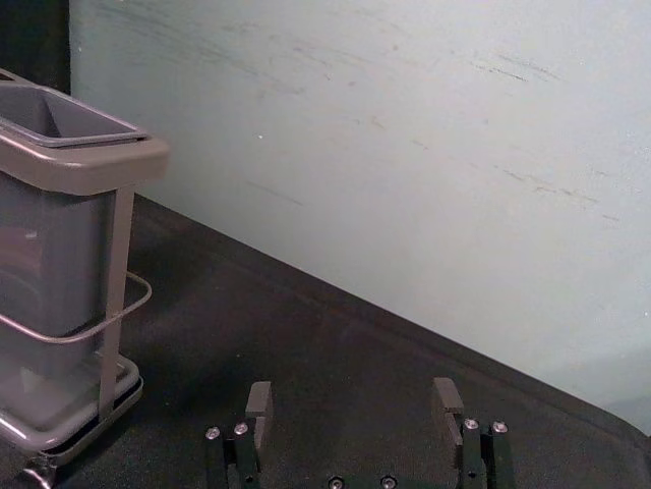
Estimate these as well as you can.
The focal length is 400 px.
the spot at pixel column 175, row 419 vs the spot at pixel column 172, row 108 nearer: The spot at pixel column 175, row 419
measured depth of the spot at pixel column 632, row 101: 0.54 m
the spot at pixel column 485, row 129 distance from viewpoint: 0.61 m
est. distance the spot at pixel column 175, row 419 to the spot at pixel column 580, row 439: 0.34 m
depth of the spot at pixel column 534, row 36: 0.54 m
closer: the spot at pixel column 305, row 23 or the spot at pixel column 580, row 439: The spot at pixel column 580, row 439
